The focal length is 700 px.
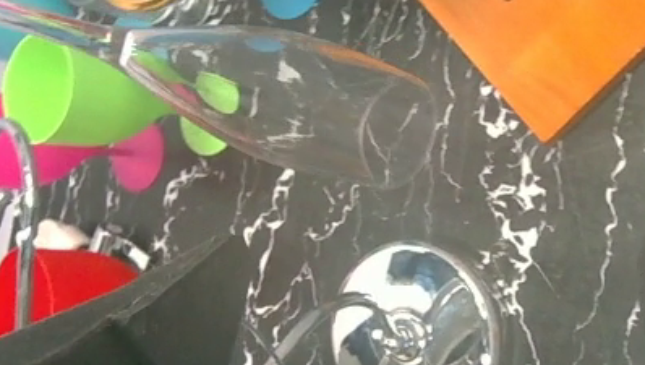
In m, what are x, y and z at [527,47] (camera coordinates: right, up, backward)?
(0.140, 0.092, -0.463)

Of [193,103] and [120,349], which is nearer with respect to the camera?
[120,349]

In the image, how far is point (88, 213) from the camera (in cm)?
78.4

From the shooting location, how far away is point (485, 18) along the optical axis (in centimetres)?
48.4

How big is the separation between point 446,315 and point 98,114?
29.3 centimetres

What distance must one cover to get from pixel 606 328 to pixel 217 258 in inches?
14.81

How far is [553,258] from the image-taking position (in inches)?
18.36

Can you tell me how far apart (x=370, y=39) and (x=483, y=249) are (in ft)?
0.640

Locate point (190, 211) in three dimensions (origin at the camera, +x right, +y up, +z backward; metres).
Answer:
(-0.119, -0.026, -0.689)

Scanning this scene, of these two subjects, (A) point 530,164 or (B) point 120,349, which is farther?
(A) point 530,164

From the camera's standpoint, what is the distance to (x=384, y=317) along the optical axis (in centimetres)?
52.4

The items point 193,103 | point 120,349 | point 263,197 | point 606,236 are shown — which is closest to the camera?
point 120,349

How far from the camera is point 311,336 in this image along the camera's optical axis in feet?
1.949

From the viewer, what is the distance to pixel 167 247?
0.707 metres

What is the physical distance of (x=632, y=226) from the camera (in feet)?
1.421

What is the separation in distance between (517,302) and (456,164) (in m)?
0.110

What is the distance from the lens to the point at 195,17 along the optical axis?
0.701 m
